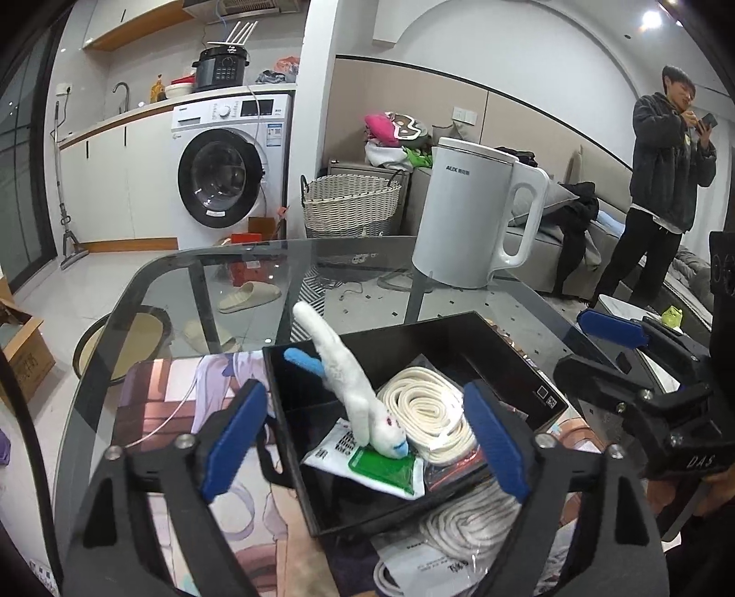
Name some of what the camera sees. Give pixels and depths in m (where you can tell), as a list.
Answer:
- white plush rabbit [348, 391]: 0.156 m
- white kettle [473, 215]: 0.381 m
- person [662, 183]
- printed mat [183, 404]: 0.196 m
- black box [514, 362]: 0.194 m
- green-and-white packet [367, 464]: 0.146 m

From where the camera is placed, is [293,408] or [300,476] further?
[293,408]

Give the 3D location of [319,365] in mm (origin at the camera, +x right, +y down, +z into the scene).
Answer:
(-28, 36, 166)

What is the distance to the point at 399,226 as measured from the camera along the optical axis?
1.501 meters

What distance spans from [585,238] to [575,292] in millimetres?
351

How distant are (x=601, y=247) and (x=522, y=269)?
704 millimetres

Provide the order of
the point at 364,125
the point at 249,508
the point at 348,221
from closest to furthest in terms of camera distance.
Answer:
the point at 249,508 < the point at 348,221 < the point at 364,125

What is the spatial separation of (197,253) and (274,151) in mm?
897

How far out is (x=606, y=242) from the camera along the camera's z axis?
1286 mm

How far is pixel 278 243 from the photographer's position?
1.659ft

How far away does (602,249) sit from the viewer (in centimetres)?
131.2

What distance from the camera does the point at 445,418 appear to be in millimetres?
179

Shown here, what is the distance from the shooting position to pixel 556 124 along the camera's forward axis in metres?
1.499

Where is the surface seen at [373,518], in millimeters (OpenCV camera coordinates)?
(3, 90, 95)

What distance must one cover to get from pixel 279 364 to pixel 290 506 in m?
0.099

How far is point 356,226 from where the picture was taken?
3.674 ft

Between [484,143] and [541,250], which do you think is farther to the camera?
[484,143]

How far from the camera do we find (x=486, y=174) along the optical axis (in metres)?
0.341
